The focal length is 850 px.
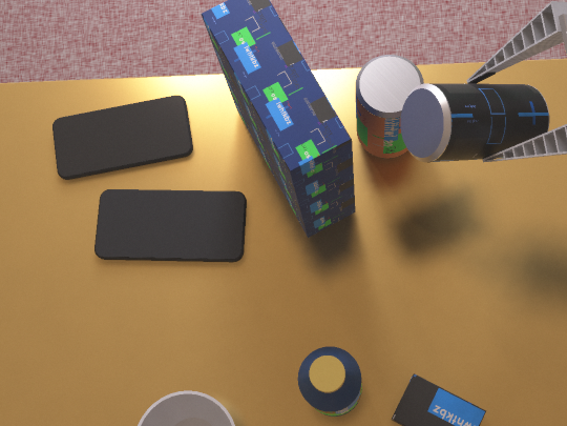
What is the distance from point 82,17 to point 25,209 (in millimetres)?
858

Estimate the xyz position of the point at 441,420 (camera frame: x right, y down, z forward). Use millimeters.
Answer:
(153, 200, 816)

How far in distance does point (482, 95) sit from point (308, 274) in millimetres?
281

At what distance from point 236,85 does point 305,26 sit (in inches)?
36.30

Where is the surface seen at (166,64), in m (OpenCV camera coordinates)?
(-0.224, -0.284, 1.659)

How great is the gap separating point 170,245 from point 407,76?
0.304 m

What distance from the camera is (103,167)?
939 mm

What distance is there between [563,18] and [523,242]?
0.304 meters

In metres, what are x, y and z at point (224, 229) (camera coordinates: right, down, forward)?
(-0.062, 0.018, 0.907)

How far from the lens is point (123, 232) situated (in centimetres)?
91.6

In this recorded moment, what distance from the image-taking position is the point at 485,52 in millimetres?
1605

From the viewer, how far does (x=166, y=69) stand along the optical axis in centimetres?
165.6

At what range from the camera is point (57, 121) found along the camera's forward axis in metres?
0.959

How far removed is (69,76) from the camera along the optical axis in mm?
1671

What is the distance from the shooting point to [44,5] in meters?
1.719

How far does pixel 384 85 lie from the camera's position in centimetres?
81.2

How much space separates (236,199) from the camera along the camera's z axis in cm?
91.5
